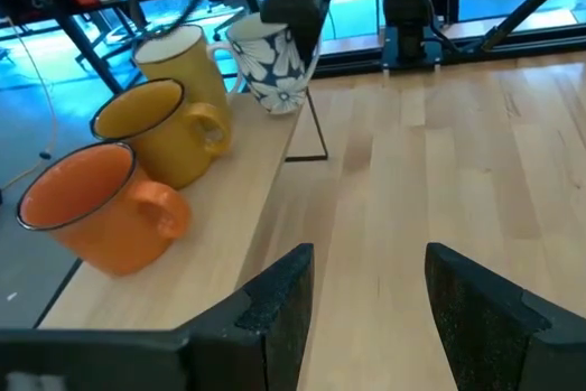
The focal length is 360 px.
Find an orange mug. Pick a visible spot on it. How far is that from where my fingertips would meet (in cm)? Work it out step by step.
Where the fingertips would meet: pixel (368, 256), depth: about 11.0 cm
Orange mug: pixel (111, 213), depth: about 31.8 cm
Forward = object depth - fingertip depth = 31.8 - 11.0 = 20.8 cm
Right of the fingertips: about -20.7 cm
Down from the fingertips: about -0.1 cm
Straight-line distance = sqrt(forward^2 + right^2 + down^2) = sqrt(20.8^2 + (-20.7)^2 + (-0.1)^2) = 29.3 cm
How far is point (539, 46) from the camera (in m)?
0.714
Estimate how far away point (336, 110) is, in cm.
73.9
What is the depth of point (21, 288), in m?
1.732
